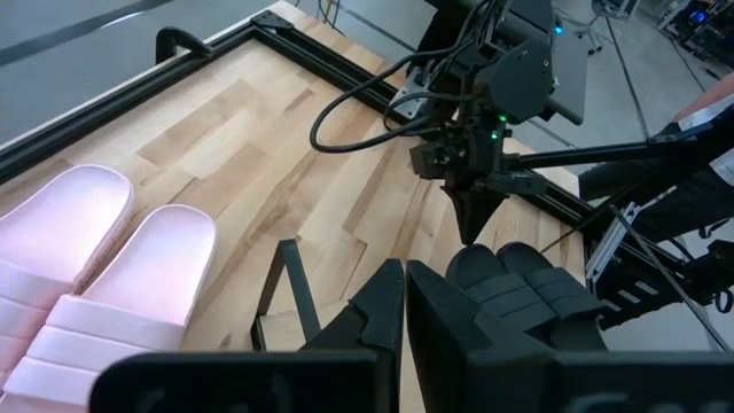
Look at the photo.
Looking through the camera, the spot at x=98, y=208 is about 36.9 cm away.
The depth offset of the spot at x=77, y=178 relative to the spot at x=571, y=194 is -35.1 cm.
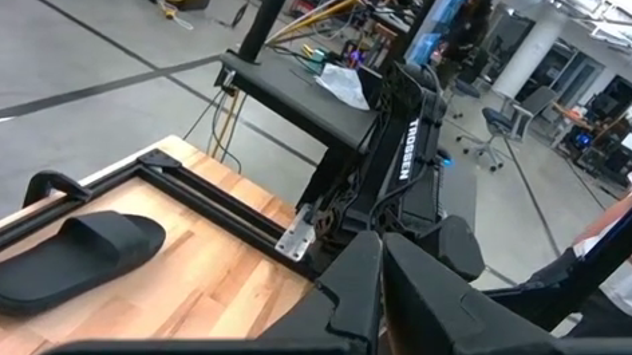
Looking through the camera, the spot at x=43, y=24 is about 283.3 cm away.
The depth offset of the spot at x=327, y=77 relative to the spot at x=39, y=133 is -81.2 cm.
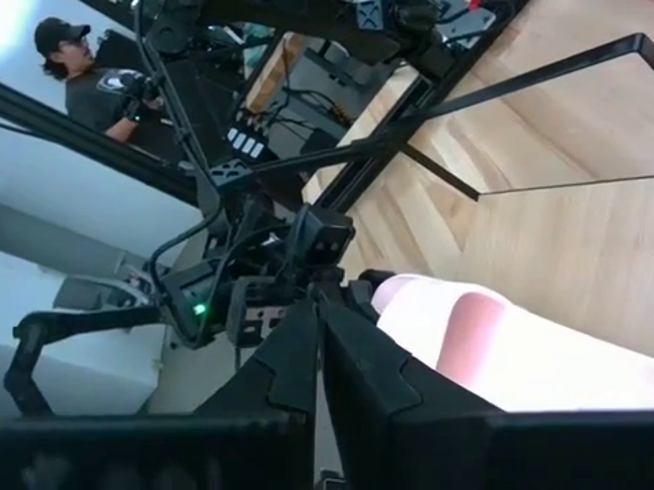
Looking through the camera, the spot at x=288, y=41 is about 152.7 cm away.
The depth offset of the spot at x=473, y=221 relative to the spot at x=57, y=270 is -324.2 cm.
